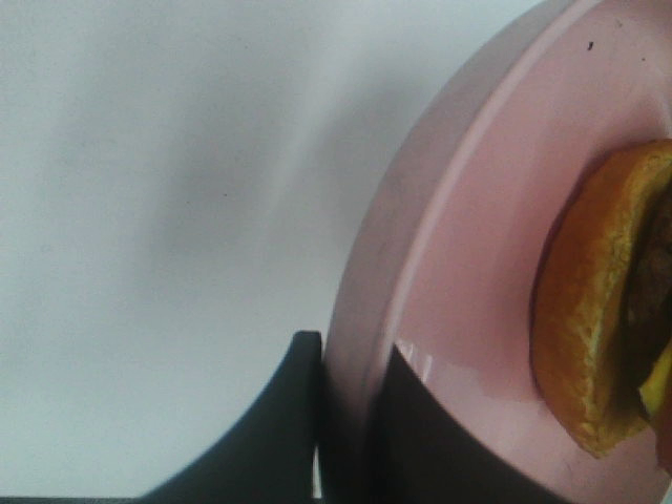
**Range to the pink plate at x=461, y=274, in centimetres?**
about 14.3 cm

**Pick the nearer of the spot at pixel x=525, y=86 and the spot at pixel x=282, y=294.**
the spot at pixel x=525, y=86

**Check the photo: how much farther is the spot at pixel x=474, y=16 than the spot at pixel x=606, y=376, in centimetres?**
about 11.7 cm

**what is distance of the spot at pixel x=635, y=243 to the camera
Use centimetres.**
about 14.7 cm

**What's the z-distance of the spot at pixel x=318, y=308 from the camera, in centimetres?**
about 24.2 cm

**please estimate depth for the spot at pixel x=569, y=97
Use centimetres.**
about 14.8 cm

